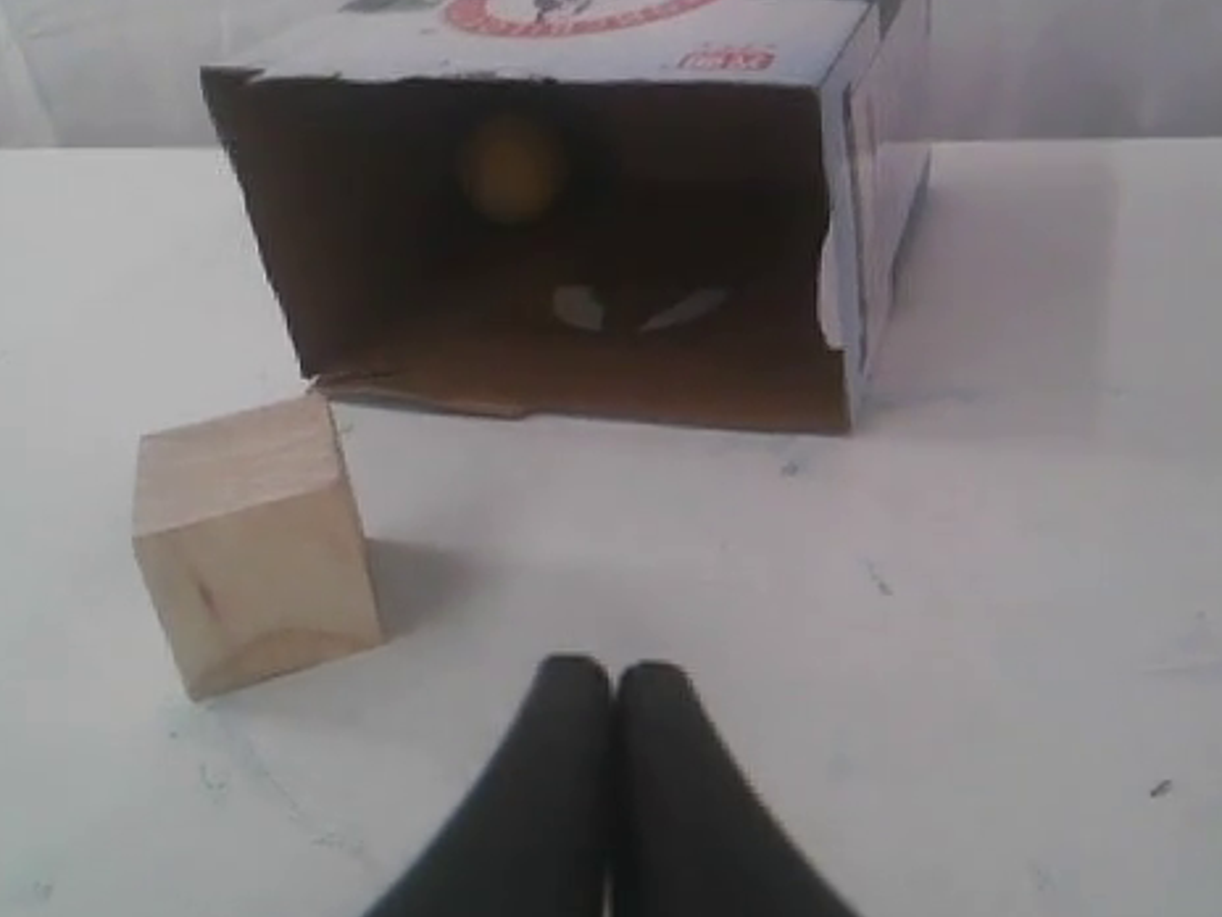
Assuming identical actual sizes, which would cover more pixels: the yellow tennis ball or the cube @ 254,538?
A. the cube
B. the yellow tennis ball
A. the cube

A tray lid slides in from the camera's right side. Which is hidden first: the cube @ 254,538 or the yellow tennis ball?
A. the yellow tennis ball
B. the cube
A. the yellow tennis ball

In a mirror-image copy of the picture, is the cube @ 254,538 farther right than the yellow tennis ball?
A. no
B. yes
B. yes

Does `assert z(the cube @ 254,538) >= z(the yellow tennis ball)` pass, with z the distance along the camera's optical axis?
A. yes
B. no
B. no

